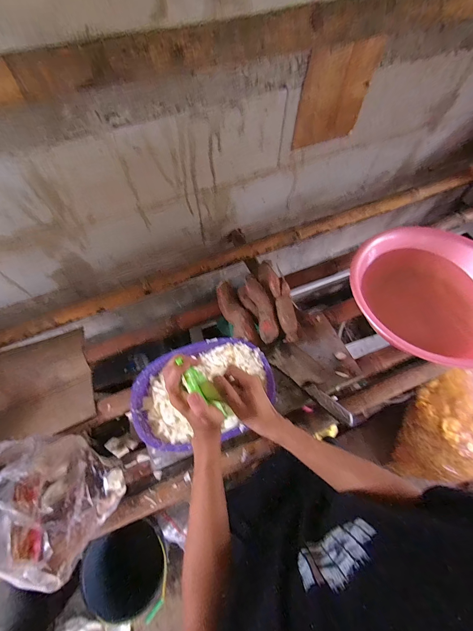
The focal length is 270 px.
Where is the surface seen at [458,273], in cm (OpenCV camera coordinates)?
(63.7, -12.1, 77.8)

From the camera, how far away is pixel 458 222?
38.64 inches

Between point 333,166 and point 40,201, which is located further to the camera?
point 333,166

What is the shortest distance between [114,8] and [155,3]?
0.062 meters

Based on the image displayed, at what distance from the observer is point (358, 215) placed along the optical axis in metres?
0.979

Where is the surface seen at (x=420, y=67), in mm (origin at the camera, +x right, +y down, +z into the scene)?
(484, -651, 714)

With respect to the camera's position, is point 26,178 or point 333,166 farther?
point 333,166

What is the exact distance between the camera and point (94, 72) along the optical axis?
429 millimetres

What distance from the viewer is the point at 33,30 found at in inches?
15.28

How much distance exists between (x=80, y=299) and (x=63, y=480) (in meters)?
0.531

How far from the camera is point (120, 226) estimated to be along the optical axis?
750mm

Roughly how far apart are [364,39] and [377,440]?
159.0 centimetres

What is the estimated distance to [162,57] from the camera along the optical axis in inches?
17.63

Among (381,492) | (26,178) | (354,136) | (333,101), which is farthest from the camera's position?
(354,136)

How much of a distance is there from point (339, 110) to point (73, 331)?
0.962 meters

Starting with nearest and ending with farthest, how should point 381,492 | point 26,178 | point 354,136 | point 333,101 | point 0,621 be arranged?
1. point 381,492
2. point 26,178
3. point 333,101
4. point 354,136
5. point 0,621

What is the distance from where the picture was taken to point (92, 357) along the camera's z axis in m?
0.706

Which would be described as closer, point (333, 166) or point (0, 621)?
point (333, 166)

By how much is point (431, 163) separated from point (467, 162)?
0.130m

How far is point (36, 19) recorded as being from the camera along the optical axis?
0.382 m

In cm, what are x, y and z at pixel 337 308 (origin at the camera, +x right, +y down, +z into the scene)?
(61.4, -4.5, 165.6)

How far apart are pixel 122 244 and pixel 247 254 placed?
0.383 metres

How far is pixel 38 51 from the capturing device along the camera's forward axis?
0.388 m
